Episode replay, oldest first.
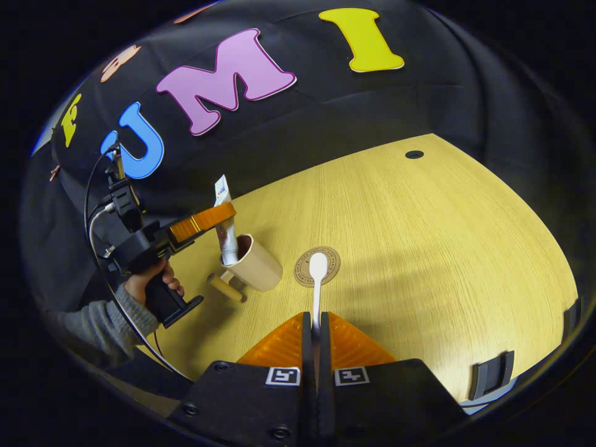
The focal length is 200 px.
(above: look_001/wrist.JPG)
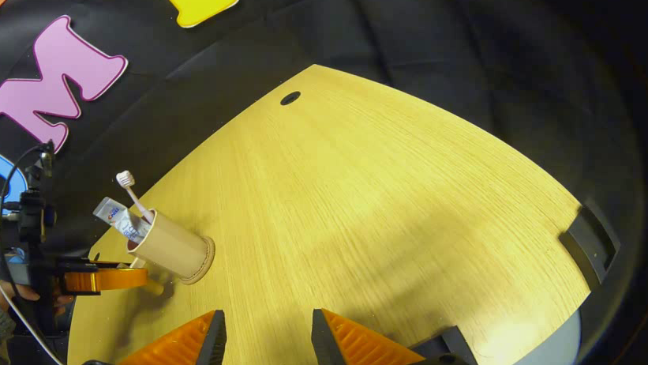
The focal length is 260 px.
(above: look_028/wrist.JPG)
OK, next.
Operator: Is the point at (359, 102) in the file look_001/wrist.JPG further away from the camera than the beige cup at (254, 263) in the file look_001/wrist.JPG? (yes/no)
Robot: yes
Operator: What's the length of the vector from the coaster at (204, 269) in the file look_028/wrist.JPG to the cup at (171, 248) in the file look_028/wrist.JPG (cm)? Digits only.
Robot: 5.7
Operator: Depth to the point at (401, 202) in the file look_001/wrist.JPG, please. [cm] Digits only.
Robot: 35.4
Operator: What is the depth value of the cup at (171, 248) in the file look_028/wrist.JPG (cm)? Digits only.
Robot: 27.1
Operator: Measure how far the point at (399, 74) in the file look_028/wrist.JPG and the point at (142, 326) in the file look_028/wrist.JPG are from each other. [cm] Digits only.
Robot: 79.6
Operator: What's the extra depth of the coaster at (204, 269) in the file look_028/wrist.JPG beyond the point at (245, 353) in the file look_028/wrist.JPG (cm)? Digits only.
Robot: 10.8
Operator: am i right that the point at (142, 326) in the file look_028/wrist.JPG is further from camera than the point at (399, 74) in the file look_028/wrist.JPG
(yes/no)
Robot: no
